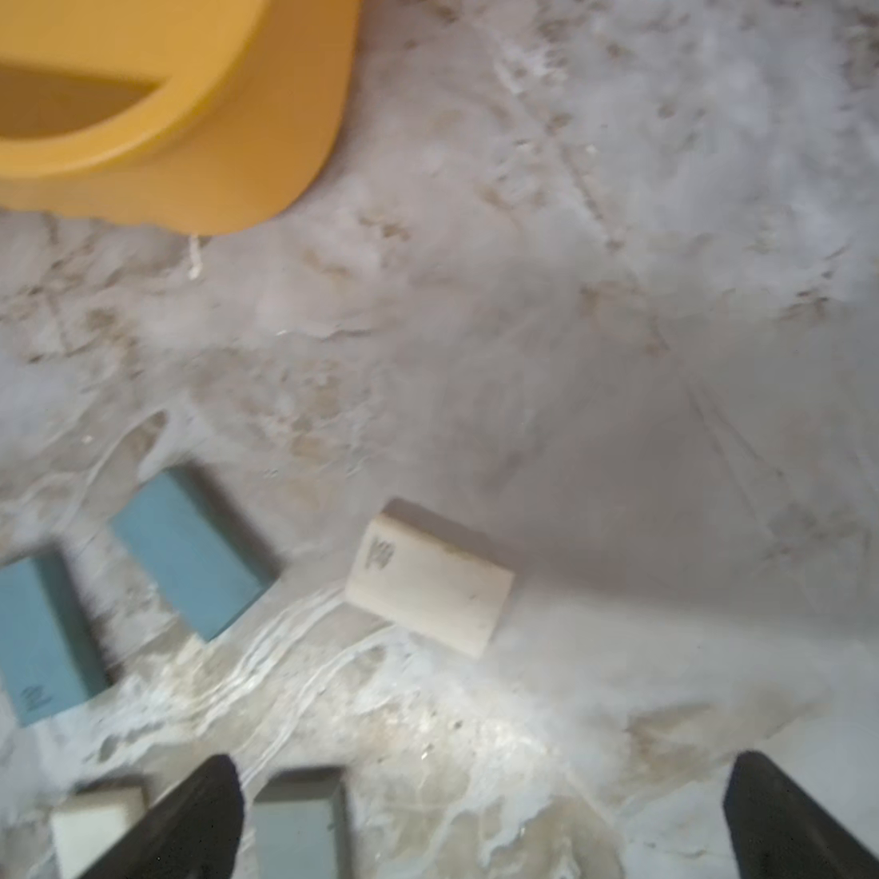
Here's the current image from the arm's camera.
<question>Which horizontal direction in the frame leads the white block eraser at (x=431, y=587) to the shallow yellow plastic storage box at (x=117, y=145)?
1: right
2: left</question>
<answer>2: left</answer>
<question>Is the white block eraser too wide for a 1.1 cm grip?
1: Yes
2: No</question>
<answer>1: Yes</answer>
<question>If the shallow yellow plastic storage box at (x=117, y=145) is the reference, is the white block eraser closer to the camera or farther away?
1: closer
2: farther</question>
<answer>2: farther</answer>
<question>To bring the white block eraser over to the shallow yellow plastic storage box at (x=117, y=145), does the robot need to move it down or up in the image?
1: down
2: up</question>
<answer>2: up</answer>
